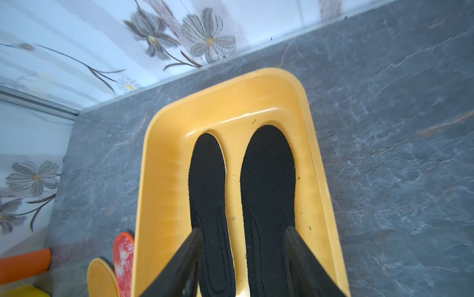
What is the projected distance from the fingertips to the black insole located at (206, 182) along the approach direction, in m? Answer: 0.154
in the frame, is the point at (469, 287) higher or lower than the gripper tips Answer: Lower
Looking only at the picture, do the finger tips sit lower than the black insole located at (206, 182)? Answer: Yes
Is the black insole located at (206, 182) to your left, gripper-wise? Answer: Yes
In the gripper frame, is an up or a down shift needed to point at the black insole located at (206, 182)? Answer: down
